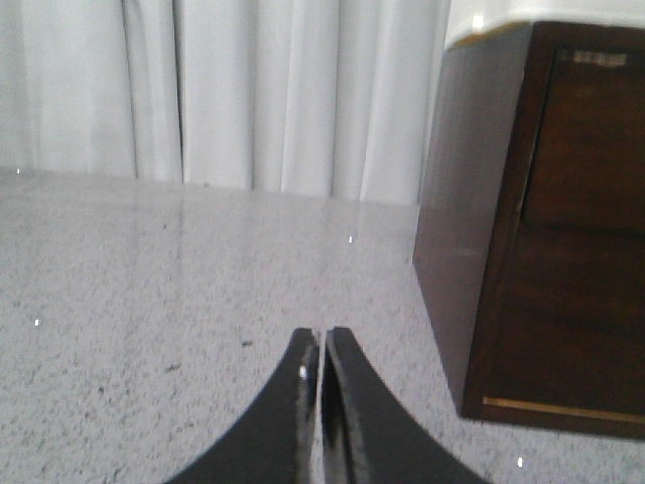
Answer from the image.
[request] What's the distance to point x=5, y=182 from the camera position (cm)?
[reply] The camera is 70.6cm from point x=5, y=182.
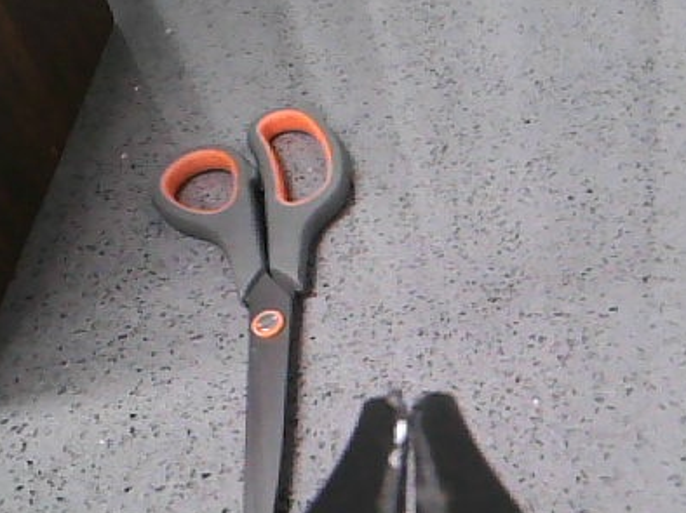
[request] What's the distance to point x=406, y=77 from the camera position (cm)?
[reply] The camera is 38.4cm from point x=406, y=77.
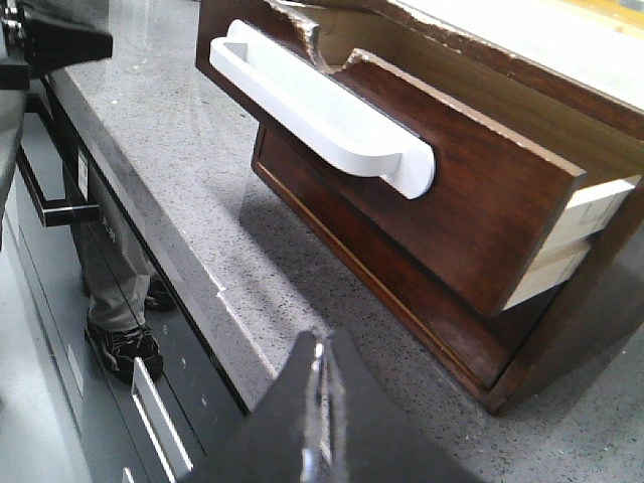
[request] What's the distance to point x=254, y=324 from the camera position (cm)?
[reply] The camera is 34.9cm from point x=254, y=324.
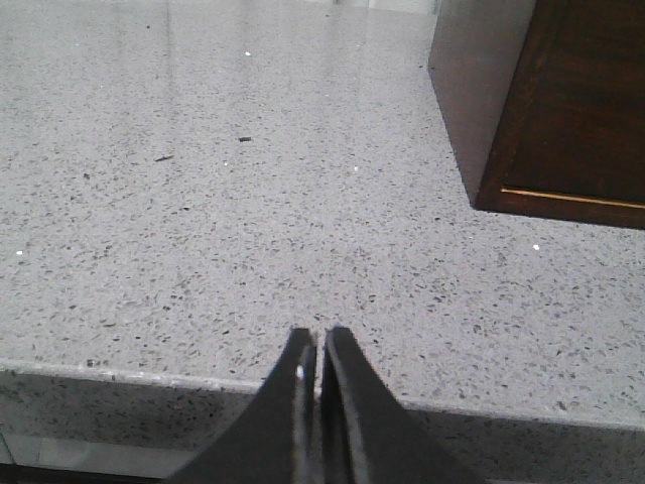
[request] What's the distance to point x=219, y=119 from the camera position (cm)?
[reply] The camera is 33.9cm from point x=219, y=119.
